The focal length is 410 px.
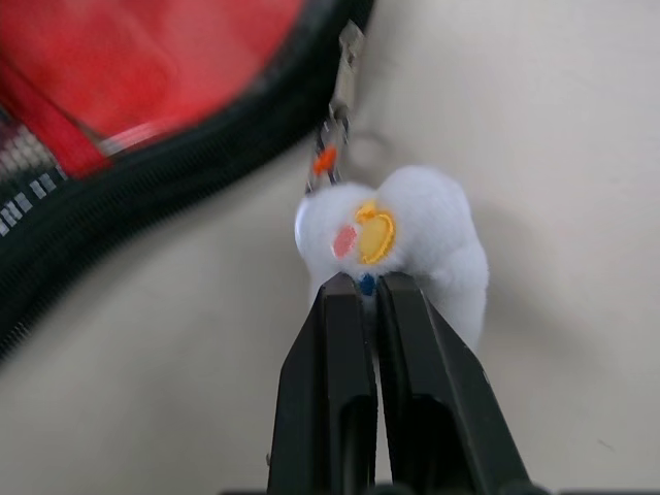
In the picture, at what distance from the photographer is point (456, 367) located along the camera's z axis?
0.216ft

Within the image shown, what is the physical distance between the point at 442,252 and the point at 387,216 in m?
0.01

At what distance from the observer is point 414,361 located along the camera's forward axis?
6.5 cm

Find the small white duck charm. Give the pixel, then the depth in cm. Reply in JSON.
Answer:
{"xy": [433, 222], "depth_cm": 9.1}

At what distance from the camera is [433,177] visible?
3.85 inches

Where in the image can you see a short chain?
[336,123]

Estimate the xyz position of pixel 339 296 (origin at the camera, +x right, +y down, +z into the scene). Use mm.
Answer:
(3, 9, 78)

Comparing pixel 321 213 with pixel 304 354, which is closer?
pixel 304 354

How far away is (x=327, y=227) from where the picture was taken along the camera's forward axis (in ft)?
0.33

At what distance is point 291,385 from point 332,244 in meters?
0.04

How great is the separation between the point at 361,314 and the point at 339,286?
0.01 metres

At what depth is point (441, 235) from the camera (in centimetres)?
9.1

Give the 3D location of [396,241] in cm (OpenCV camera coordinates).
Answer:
(1.6, -0.1, 9.0)

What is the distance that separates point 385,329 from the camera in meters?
0.07

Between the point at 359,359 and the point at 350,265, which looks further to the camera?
the point at 350,265

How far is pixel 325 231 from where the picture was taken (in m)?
0.10

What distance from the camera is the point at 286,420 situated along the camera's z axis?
0.198 ft

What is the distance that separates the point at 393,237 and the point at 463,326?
1.08 inches
